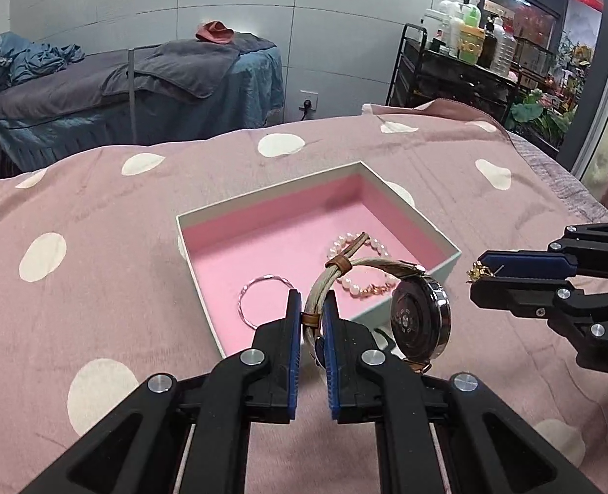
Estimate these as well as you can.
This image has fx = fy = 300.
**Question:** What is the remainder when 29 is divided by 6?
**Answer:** The remainder is 5.

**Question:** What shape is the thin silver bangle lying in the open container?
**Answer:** A round ring

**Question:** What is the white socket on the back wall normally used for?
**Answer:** Supplying electricity to plugged-in devices

**Question:** If I'm looking through this camera, how far away is the box located at (x=409, y=218)? Use a full sentence.
**Answer:** The camera is separated from the box located at (x=409, y=218) by 10.5 inches.

**Question:** Camera distance of the point at (x=544, y=247)? Use a full sentence.
**Answer:** Along the camera's viewing axis, the point at (x=544, y=247) is 11.0 inches out.

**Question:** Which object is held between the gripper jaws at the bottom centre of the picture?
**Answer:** A wristwatch

**Question:** Between the point at (x=429, y=213) and the box located at (x=409, y=218), what's the distance? Use a full sentence.
**Answer:** The Euclidean distance from the point at (x=429, y=213) to the box located at (x=409, y=218) measures 2.9 inches.

**Question:** Estimate depth: the point at (x=293, y=209). Use a full sentence.
**Answer:** From the viewpoint of this photo, the point at (x=293, y=209) is 12.0 inches away.

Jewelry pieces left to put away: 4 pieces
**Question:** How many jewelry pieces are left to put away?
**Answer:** 4 pieces

